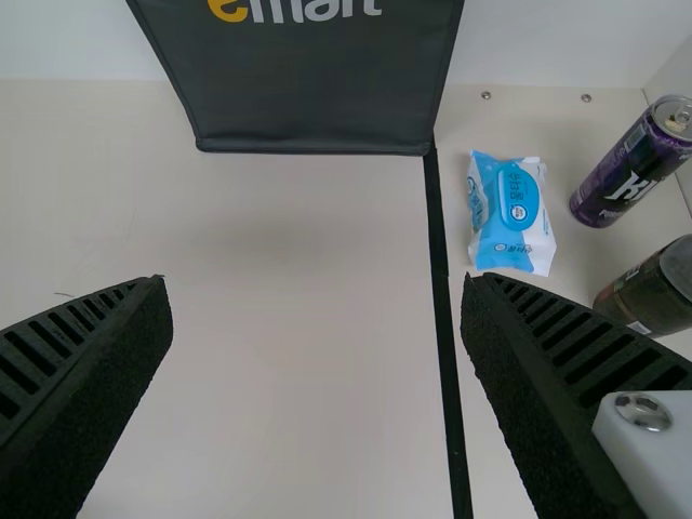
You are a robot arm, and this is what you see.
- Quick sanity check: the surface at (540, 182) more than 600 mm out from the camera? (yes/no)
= No.
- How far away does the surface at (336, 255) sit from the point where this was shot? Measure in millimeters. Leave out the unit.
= 482
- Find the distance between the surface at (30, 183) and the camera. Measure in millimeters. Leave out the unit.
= 516
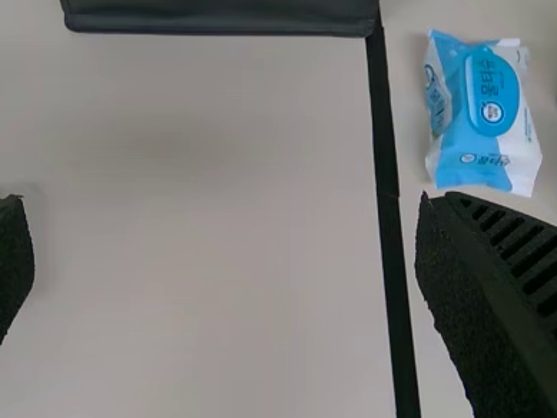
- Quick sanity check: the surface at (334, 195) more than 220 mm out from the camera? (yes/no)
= Yes.
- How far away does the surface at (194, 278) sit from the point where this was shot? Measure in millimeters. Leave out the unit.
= 444
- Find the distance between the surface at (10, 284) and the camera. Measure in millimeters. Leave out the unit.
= 104
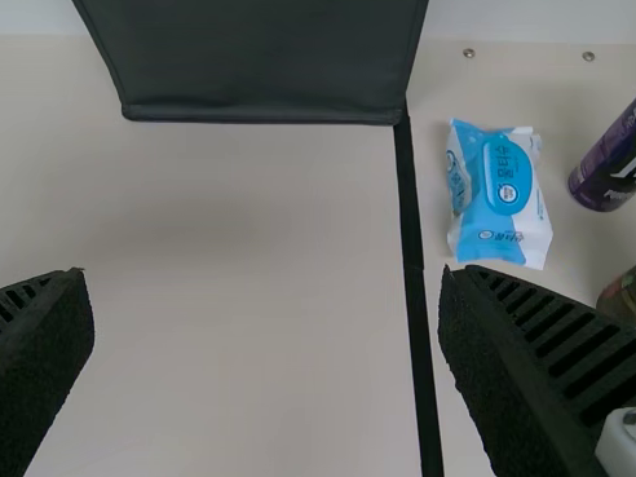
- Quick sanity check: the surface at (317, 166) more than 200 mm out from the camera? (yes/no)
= Yes.
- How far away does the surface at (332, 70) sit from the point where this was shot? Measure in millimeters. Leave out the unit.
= 484
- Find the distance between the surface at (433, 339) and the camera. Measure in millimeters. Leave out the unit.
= 447
